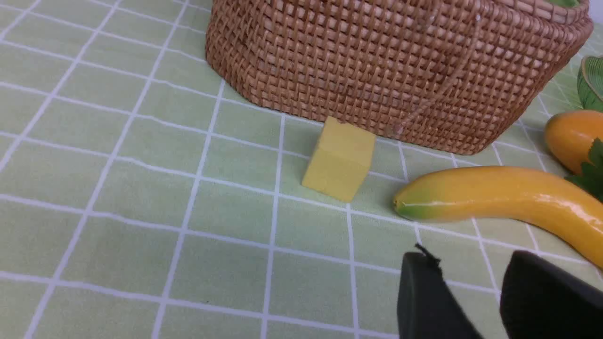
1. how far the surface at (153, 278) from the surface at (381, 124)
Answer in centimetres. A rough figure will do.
A straight line from the surface at (153, 278) to the surface at (381, 124) would be 21 centimetres long.
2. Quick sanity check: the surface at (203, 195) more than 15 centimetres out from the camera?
yes
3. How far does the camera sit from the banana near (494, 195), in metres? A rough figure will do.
The banana near (494, 195) lies at roughly 0.30 metres from the camera.
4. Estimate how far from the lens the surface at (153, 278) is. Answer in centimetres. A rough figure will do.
The camera sees the surface at (153, 278) at a depth of 21 centimetres.
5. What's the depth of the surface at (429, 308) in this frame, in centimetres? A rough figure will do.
The surface at (429, 308) lies at roughly 9 centimetres from the camera.
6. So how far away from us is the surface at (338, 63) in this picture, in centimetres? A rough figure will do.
Measured from the camera, the surface at (338, 63) is 30 centimetres away.
